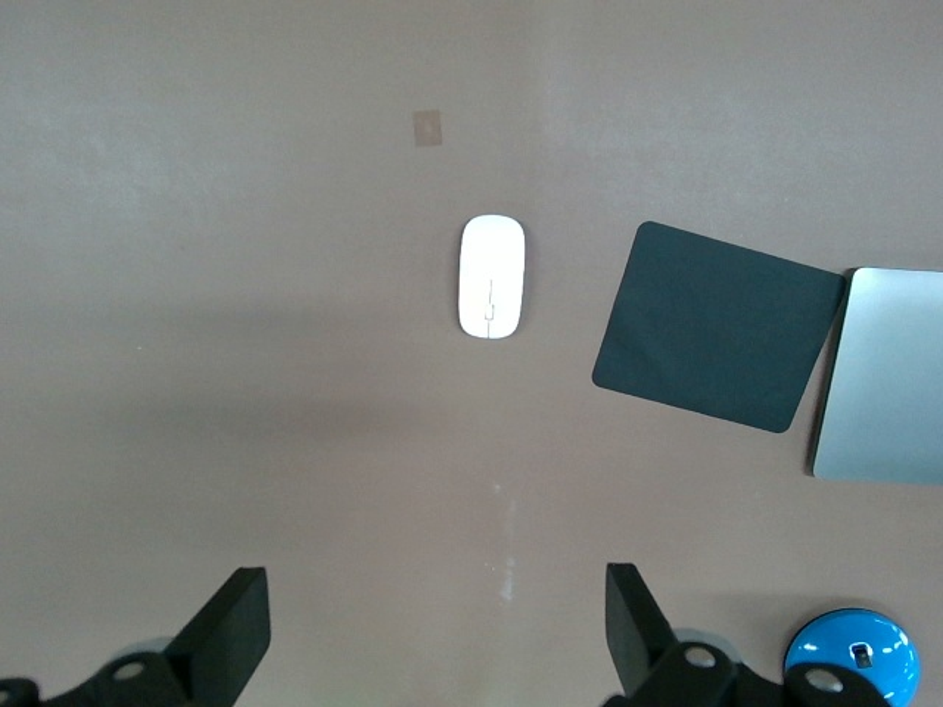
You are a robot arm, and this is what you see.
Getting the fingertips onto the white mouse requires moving 2.5 centimetres right, 14.0 centimetres up and 36.6 centimetres forward.
